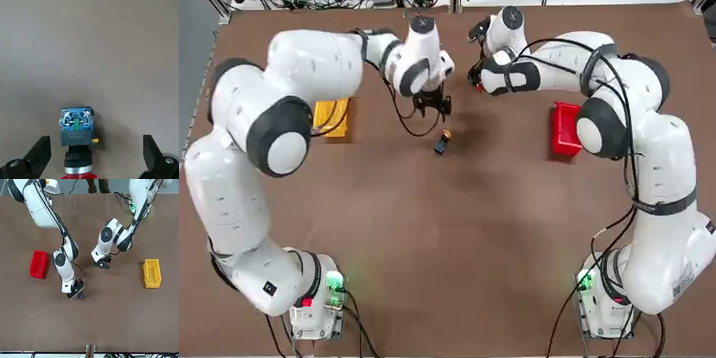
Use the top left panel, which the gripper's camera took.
To center on the push button switch located at (76, 140), the arm must translate left.
